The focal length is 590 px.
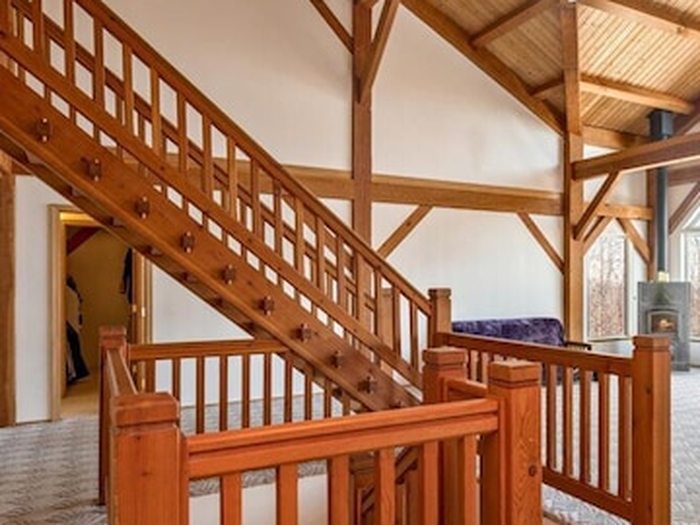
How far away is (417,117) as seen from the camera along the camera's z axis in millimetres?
6915

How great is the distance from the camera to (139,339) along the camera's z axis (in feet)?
18.7

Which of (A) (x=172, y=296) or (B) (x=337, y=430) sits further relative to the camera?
(A) (x=172, y=296)

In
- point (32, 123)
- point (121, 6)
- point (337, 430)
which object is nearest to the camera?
point (337, 430)

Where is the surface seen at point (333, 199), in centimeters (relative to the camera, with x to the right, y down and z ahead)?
(-14, -68, 645)

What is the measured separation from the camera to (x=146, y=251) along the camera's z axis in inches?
146

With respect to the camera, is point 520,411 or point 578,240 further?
point 578,240

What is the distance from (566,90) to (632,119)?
164cm

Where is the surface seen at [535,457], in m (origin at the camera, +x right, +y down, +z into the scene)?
(0.55, 0.58, 1.67)

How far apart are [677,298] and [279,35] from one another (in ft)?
19.2

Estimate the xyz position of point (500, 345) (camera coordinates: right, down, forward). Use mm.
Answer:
(922, 502, 3450)

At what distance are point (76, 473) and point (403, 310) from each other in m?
3.66

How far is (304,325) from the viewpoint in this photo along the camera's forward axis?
12.3 ft

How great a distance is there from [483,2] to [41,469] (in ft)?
20.0

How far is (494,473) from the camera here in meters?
1.68

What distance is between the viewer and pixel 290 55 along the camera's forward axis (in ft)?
21.0

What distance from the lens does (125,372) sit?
1945mm

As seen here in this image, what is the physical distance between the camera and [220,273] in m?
3.64

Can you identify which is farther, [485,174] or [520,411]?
[485,174]

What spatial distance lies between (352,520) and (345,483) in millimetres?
2125

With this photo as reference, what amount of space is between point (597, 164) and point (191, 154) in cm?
514

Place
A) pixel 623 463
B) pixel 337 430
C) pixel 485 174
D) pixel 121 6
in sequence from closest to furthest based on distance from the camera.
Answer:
pixel 337 430
pixel 623 463
pixel 121 6
pixel 485 174

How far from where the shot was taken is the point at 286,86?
635 centimetres
